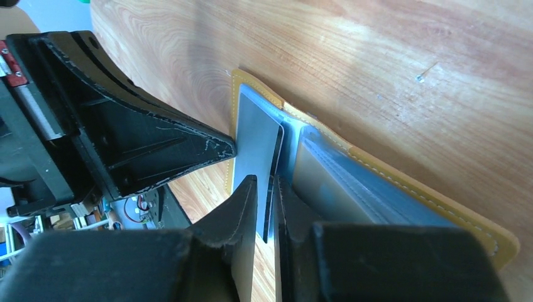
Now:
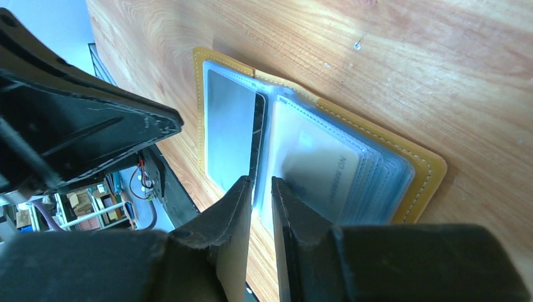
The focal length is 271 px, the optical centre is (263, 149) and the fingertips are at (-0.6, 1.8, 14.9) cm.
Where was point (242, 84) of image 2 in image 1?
[269, 114]
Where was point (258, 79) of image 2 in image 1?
[285, 112]
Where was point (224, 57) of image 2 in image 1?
[258, 83]
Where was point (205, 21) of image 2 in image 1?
[229, 42]
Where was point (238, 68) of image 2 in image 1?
[269, 97]
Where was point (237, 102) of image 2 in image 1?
[264, 133]
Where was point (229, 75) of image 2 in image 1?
[259, 103]
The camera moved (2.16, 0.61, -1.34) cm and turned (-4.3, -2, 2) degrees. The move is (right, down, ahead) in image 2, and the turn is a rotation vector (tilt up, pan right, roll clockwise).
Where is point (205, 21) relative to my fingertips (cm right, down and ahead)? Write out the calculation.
In image 1: (229, 42)
Lens distortion: small
Without the rotation = (229, 42) rotated by (4.3, 2, -2) degrees = (233, 19)
Shift in x = 233 − 205 = 28 px
Pixels from centre = 233 − 263 = -30 px
Depth = (focal length × move right − pixels from centre × move ahead) / shift = (271 × 2.16 − (-30) × (-1.34)) / 28 = (585.36 − 40.2) / 28 = 545.16 / 28 = 19.5 cm
Right of the camera ≈ -4.3 cm
Down from the camera ≈ -9.3 cm
From the fingertips = (right, down, depth) − fingertips = (-4.3, -9.3, 19.5) − (-0.6, 1.8, 14.9) = (-3.7, -11.1, 4.6) cm
Between the fingers? no
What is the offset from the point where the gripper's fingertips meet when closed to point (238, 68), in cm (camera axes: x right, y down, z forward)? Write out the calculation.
In image 1: (269, 97)
Lens distortion: small
Without the rotation = (269, 97) rotated by (4.3, 2, -2) degrees = (276, 75)
Shift in x = 276 − 238 = 38 px
Pixels from centre = 276 − 263 = 13 px
Depth = (focal length × move right − pixels from centre × move ahead) / shift = (271 × 2.16 − 13 × (-1.34)) / 38 = (585.36 − (-17.42)) / 38 = 602.78 / 38 = 15.9 cm
Right of the camera = (x − centre x) × depth / focal length = (238 − 263) × 15.9 / 271 = -1.5 cm
Down from the camera = (y − centre y) × depth / focal length = (68 − 149) × 15.9 / 271 = -4.8 cm
From the fingertips = (right, down, depth) − fingertips = (-1.5, -4.8, 15.9) − (-0.6, 1.8, 14.9) = (-0.9, -6.6, 1.0) cm
Between the fingers? no
